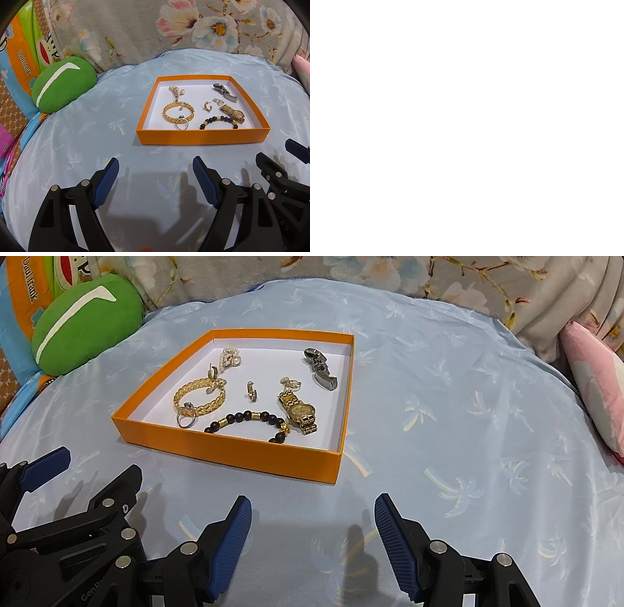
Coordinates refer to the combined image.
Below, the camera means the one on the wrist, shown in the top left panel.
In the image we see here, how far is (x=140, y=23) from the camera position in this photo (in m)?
0.35

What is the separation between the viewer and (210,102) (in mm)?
234

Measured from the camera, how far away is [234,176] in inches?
4.53

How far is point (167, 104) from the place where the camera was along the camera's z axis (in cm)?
25.5

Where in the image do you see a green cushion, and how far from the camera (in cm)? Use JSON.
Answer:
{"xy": [62, 85], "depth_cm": 37.9}

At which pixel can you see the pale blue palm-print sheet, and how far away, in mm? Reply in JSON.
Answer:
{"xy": [97, 126], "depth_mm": 245}

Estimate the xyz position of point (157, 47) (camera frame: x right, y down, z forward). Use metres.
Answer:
(0.009, -0.344, 0.440)

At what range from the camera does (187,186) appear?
0.12 metres

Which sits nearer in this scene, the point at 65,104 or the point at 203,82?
the point at 203,82

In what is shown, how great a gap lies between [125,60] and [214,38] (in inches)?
16.34

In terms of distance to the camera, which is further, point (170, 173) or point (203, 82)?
point (203, 82)

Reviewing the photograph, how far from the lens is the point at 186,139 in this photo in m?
0.16

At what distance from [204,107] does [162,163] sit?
14.6 cm

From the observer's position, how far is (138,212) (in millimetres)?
108

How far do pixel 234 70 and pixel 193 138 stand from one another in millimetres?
360

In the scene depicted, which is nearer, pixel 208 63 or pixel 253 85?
pixel 253 85

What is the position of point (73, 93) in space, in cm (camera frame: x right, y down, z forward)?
(-35.0, -13.9, 41.1)

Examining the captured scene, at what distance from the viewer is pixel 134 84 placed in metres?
0.36

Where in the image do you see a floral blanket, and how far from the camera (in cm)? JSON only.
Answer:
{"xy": [145, 29], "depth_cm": 36.9}

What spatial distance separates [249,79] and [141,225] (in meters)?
0.46
